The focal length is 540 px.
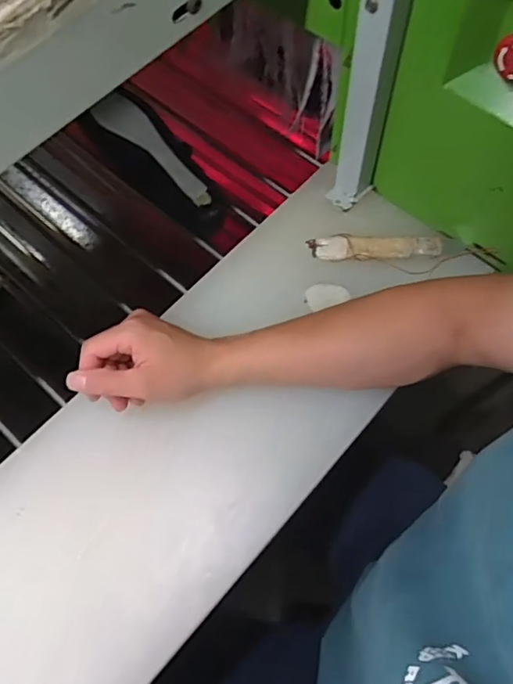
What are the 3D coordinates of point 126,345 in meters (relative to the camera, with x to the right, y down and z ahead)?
(-0.118, 0.003, 0.491)

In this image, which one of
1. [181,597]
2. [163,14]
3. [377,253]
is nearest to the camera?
[163,14]

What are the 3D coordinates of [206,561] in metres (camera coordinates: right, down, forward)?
(-0.046, 0.201, 0.498)

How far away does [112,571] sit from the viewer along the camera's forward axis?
0.491 meters

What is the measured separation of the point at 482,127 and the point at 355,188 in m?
0.177

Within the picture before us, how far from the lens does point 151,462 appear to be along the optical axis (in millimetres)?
516

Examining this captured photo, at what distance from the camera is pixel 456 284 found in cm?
50.3

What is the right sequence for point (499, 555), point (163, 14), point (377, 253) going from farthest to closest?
1. point (377, 253)
2. point (163, 14)
3. point (499, 555)

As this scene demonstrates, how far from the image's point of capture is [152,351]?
48.9 cm

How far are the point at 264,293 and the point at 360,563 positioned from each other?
370mm

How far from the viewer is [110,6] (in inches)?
13.72

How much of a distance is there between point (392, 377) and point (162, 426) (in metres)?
0.225

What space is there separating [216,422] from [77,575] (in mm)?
185

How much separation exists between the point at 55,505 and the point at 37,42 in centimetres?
38.3

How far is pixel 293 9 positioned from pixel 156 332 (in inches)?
13.53

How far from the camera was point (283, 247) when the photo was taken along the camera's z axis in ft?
2.019

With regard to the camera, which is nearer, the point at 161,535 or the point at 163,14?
the point at 163,14

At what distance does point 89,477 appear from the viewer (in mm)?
513

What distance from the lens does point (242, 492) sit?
1.708 feet

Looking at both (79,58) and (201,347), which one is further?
(201,347)

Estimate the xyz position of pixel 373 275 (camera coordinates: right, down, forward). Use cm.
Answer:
(12.8, -7.3, 59.6)

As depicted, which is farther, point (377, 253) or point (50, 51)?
point (377, 253)

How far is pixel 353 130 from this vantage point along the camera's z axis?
1.857ft
